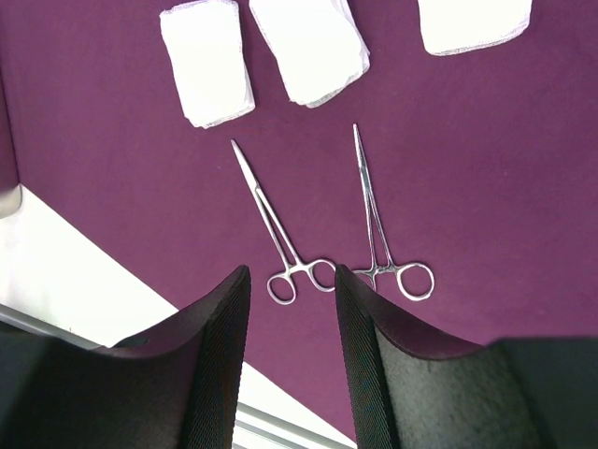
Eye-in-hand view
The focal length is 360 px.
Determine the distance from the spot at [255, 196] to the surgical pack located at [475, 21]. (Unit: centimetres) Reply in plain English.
Roughly 16.6 cm.
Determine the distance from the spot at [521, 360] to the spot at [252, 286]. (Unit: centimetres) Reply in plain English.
Roughly 25.8 cm.
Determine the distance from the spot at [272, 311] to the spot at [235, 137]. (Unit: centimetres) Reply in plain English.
Roughly 13.5 cm.
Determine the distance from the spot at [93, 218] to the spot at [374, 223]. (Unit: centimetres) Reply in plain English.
Roughly 23.1 cm.
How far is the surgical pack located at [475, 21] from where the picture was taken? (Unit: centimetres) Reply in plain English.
18.7 cm or so.
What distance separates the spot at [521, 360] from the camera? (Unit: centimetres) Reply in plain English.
The spot at [521, 360] sits about 3.3 cm away.
